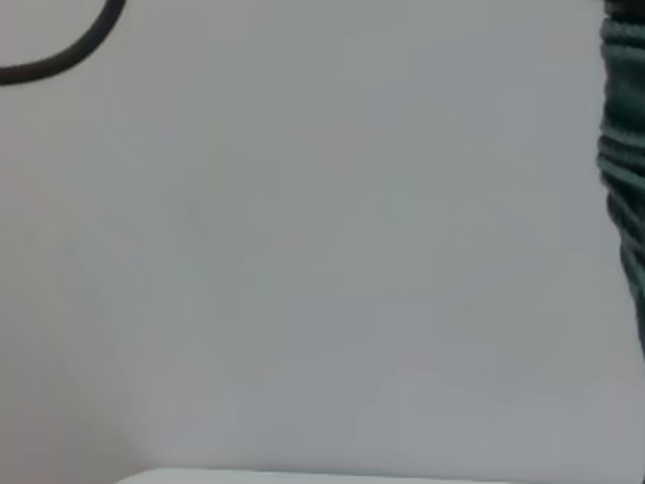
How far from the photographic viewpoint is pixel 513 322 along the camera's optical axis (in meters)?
0.564

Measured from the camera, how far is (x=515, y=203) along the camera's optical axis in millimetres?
531

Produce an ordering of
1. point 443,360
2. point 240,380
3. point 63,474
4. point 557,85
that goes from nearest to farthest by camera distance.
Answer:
point 557,85
point 443,360
point 240,380
point 63,474

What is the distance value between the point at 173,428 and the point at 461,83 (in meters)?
0.356

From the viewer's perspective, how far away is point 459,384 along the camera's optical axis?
1.998 feet

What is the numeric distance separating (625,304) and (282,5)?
0.215 meters

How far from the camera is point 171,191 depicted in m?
0.697

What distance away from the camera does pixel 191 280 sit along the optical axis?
71.8cm

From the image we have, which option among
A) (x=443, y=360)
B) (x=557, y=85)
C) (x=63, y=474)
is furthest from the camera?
(x=63, y=474)

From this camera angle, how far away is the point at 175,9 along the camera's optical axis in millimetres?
633

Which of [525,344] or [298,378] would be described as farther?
[298,378]

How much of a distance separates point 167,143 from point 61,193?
100mm

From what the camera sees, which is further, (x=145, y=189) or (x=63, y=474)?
(x=63, y=474)

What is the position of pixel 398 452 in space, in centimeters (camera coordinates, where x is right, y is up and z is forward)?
(4.2, -11.5, 66.4)

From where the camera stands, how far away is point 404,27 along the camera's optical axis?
0.534 m

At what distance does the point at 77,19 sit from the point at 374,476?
302 millimetres

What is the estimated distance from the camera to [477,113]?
0.525 m

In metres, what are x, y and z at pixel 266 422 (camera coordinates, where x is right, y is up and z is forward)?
(-0.033, -0.107, 0.728)

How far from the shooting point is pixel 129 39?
0.666 m

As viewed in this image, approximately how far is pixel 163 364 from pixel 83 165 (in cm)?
13.2

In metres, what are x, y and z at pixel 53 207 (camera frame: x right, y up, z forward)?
(-0.163, 0.021, 0.759)

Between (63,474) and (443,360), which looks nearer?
(443,360)
